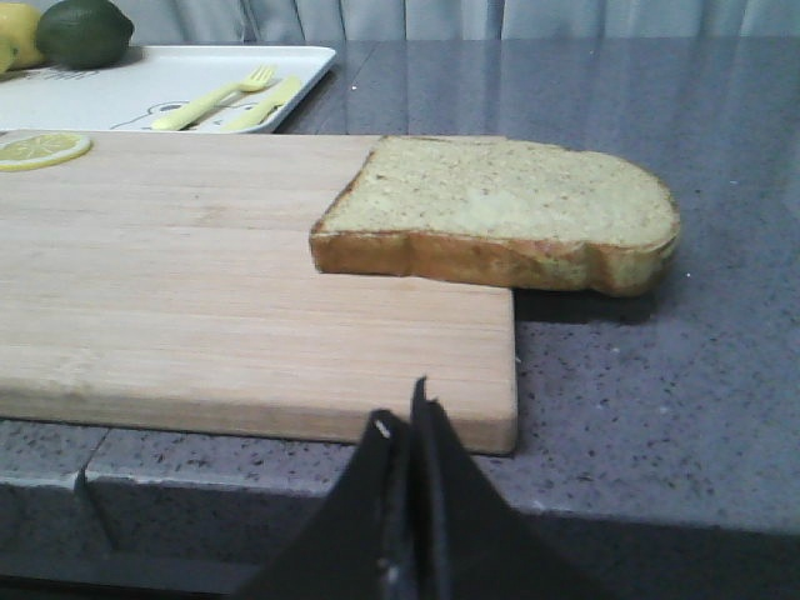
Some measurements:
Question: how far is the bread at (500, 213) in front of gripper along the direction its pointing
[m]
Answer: 0.150 m.

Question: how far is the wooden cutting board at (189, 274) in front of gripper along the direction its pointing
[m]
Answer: 0.139 m.

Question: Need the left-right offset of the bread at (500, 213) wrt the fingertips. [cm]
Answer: Right 3.9 cm.

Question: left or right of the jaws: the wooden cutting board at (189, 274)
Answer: Left.

